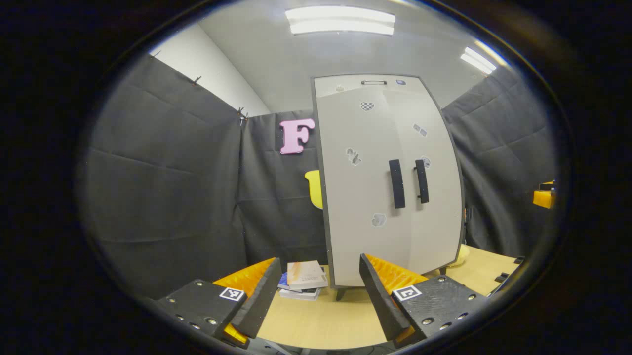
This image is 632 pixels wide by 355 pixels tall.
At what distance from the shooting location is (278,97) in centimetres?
258.3

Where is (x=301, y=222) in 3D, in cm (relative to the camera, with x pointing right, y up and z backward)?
(-10.9, -36.8, -112.9)

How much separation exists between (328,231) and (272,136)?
101.8cm

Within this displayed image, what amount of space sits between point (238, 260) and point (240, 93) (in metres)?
2.203

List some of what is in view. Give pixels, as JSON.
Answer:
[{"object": "yellow plush", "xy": [462, 256]}, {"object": "wooden table", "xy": [316, 325]}, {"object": "shoe cabinet", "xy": [390, 182]}]

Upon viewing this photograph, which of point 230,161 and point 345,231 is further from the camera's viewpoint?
point 230,161

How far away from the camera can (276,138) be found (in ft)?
4.027

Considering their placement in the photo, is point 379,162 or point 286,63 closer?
point 379,162

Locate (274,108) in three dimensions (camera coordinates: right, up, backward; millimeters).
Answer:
(-861, 1677, -2905)

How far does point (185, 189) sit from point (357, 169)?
2.833 feet

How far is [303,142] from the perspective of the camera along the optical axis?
1.253 metres

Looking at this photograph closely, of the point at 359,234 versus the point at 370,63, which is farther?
the point at 370,63

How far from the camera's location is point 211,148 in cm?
87.9

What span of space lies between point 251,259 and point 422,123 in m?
1.425

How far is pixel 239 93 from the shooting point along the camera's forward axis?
167.4 cm

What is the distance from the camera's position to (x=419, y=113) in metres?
0.472

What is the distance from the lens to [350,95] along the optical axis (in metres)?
0.529

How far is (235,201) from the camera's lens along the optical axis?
3.433 ft
